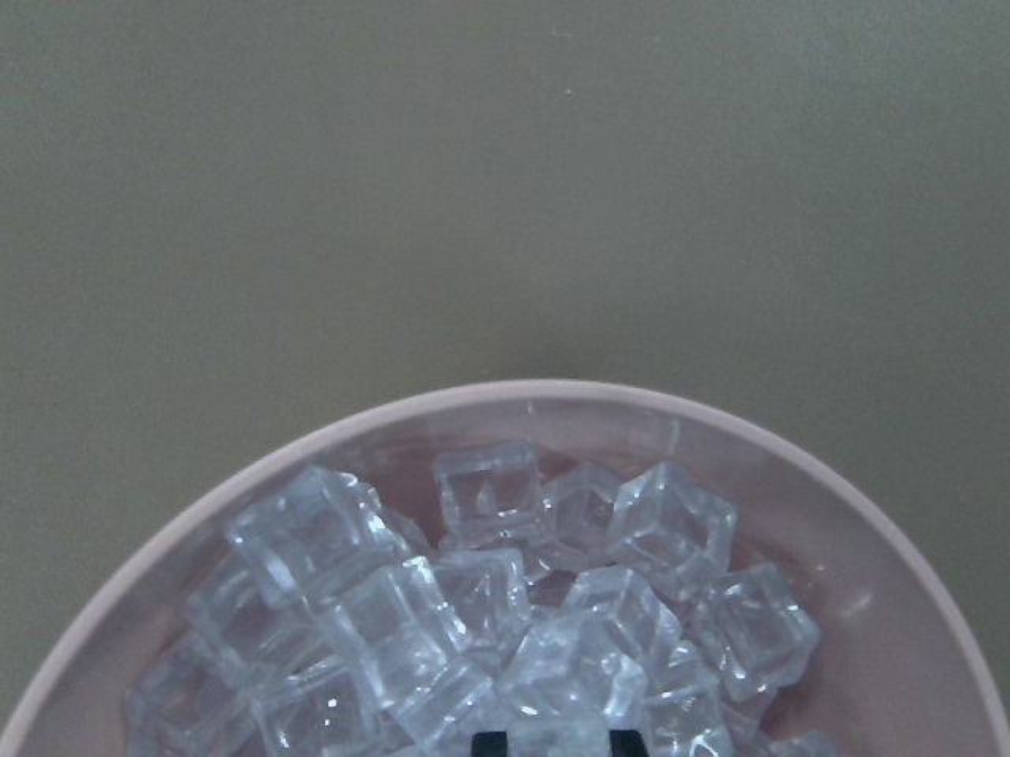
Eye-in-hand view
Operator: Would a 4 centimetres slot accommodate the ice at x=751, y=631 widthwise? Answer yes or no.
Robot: Yes.
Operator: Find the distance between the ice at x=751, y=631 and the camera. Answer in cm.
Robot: 18.3 centimetres.
